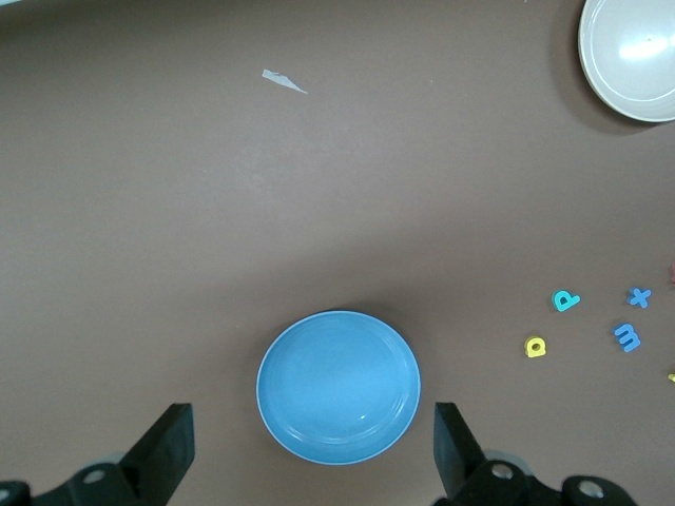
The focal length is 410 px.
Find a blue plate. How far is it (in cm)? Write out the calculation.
Position in the image: (339, 376)
Endpoints: (257, 387), (420, 387)
Apparent size = 420 - 257 = 163 px
Actual size ≈ 19.6 cm
Distance from the camera = focal length * actual size / apparent size = 410 * 19.6 / 163 = 49.3 cm
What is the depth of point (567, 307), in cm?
51.5
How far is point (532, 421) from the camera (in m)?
0.54
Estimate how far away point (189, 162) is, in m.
0.47
